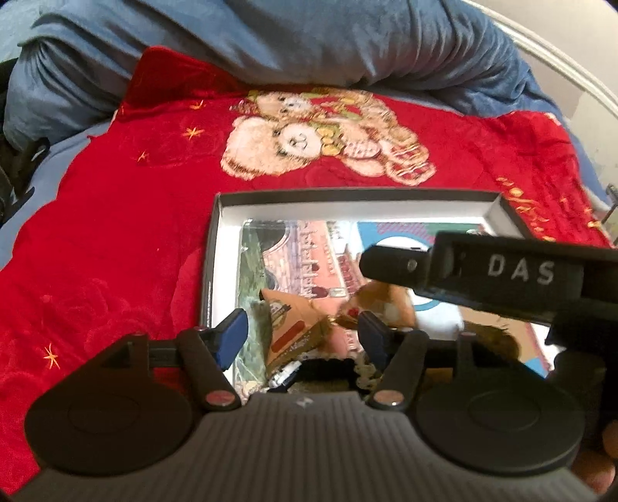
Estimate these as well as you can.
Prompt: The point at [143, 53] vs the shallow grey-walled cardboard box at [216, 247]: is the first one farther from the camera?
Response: yes

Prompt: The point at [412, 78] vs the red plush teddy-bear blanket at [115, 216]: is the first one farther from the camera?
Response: yes

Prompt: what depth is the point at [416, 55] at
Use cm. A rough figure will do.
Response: 45 cm

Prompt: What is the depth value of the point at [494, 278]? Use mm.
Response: 74 mm

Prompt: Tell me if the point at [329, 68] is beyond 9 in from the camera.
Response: yes

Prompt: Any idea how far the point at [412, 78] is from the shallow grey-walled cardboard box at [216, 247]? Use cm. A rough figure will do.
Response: 60 cm

